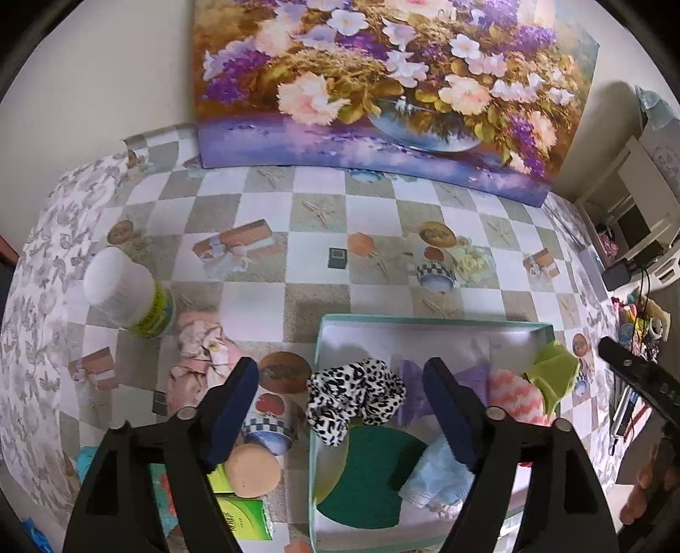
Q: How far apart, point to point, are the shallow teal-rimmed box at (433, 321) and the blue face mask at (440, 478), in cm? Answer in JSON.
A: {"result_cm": 14.7}
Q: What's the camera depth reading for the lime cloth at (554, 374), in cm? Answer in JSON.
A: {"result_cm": 19.1}
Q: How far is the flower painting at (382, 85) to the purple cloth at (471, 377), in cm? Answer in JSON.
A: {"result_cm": 33.5}
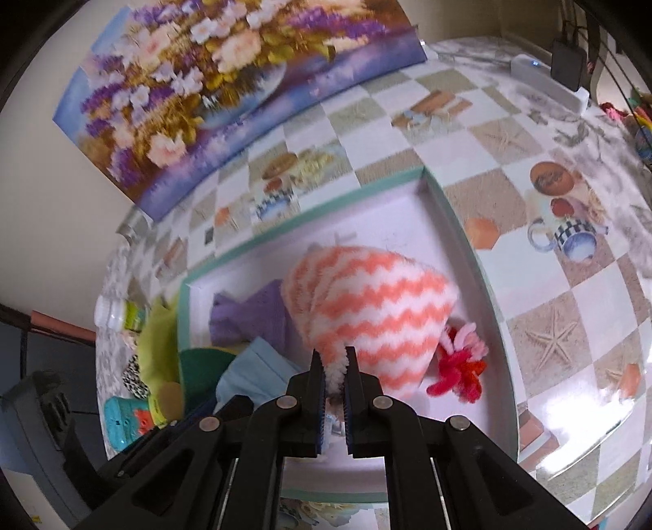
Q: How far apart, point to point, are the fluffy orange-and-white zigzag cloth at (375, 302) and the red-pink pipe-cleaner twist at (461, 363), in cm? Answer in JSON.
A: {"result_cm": 7.1}
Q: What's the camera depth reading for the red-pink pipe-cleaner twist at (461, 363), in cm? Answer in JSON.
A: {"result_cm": 13.3}
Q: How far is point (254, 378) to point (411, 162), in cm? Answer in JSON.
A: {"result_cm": 23.2}
